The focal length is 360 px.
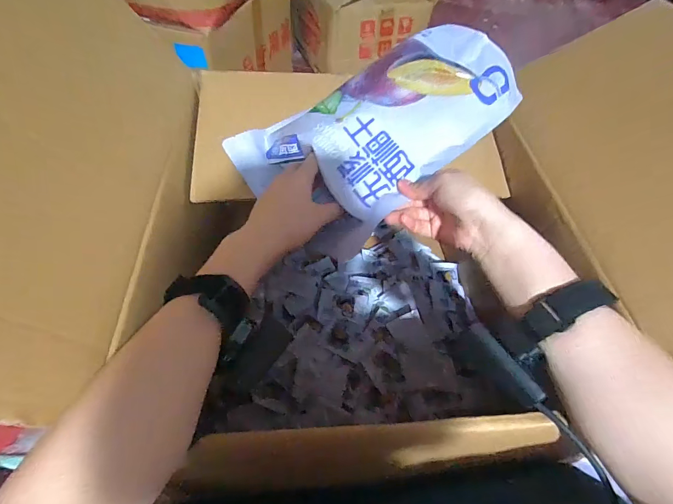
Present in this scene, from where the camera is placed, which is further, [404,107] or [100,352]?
[404,107]

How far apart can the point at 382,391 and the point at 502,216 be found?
288 mm

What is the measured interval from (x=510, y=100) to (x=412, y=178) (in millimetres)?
175

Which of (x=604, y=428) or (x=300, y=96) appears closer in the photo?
(x=604, y=428)

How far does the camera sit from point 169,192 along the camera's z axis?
396 millimetres

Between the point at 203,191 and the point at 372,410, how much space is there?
0.35 m

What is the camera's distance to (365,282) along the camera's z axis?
615 millimetres

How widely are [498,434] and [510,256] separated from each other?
0.443ft

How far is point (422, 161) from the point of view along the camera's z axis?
389 mm

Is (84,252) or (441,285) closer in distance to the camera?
(84,252)

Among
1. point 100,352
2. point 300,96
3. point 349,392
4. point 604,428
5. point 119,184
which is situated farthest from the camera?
point 300,96

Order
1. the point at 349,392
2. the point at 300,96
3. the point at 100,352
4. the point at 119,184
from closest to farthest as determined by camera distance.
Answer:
the point at 100,352 → the point at 119,184 → the point at 349,392 → the point at 300,96

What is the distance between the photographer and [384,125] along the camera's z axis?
0.38 metres

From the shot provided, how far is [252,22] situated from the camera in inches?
32.92

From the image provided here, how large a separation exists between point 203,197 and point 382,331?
318 mm

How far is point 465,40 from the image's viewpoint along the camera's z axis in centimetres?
45.3

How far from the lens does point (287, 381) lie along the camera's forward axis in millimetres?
510

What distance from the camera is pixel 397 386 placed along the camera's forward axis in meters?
0.50

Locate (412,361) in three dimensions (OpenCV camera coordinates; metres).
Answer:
(0.110, 0.158, 0.522)

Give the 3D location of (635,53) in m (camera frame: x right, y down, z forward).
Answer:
(0.380, -0.252, 0.459)

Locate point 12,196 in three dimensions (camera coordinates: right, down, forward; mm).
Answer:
(-228, -39, 255)

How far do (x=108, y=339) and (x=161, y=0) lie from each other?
0.66 metres

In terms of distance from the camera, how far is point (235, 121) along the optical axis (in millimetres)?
522
